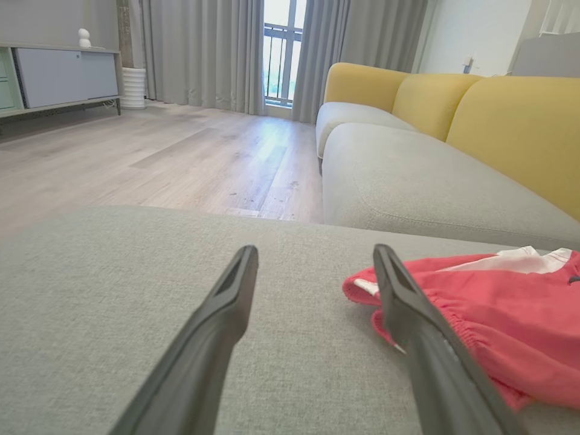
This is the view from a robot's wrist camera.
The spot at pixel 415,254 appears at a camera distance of 0.337 m.
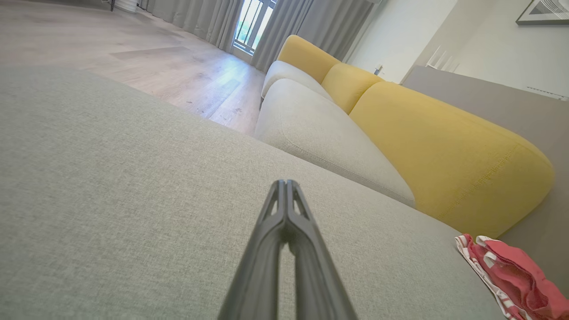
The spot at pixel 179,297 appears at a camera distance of 0.144 m.
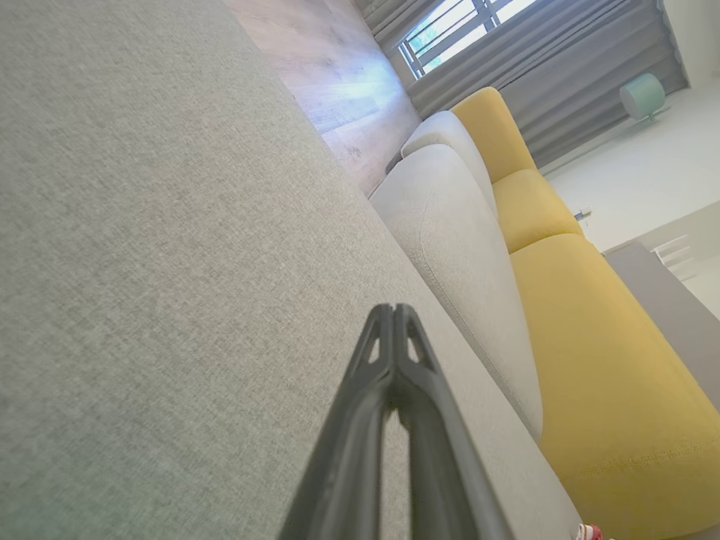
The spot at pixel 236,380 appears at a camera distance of 0.160 m.
